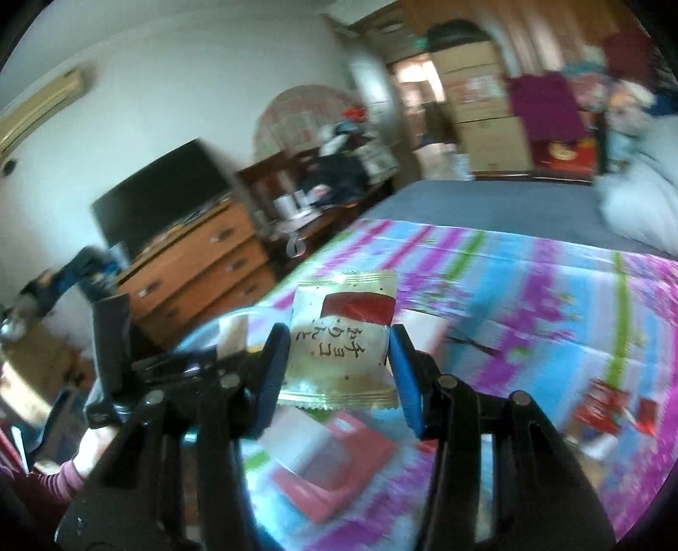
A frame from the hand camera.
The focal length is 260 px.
Question: How far does the camera sit from pixel (170, 202)?
Answer: 48.1 inches

Question: How far does the camera sit from pixel (384, 163)?
Answer: 78.1 inches

Question: How far does the camera sit from pixel (278, 352)?
Answer: 3.8 inches

Question: How far does the camera sit from pixel (469, 306)?
Answer: 20.0 inches

Question: How far does the camera sit from pixel (419, 68)?
Answer: 103.3 inches

Question: How far does the camera sit from pixel (499, 367)?
Answer: 14.2 inches

